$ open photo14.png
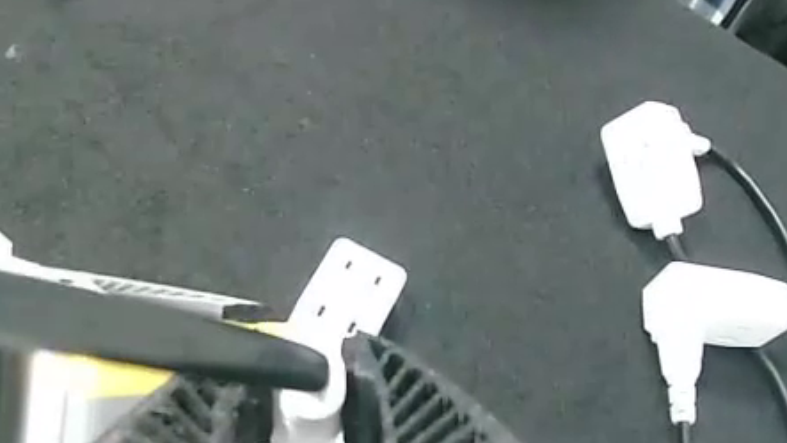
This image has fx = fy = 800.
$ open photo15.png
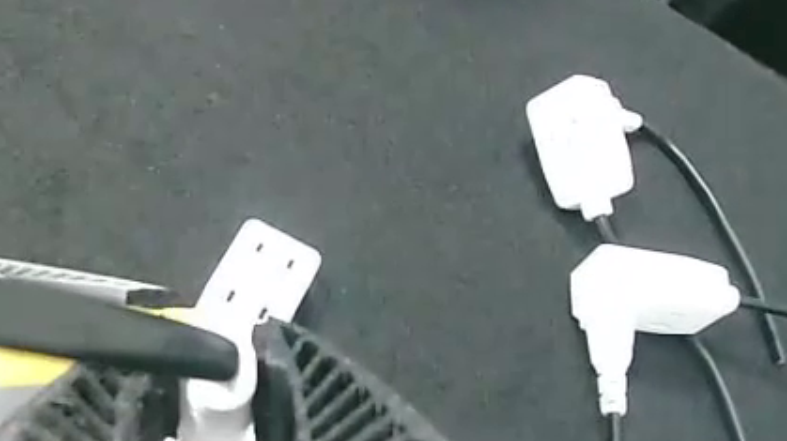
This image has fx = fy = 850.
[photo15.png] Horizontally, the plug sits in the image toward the right.
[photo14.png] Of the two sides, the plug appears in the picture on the right.
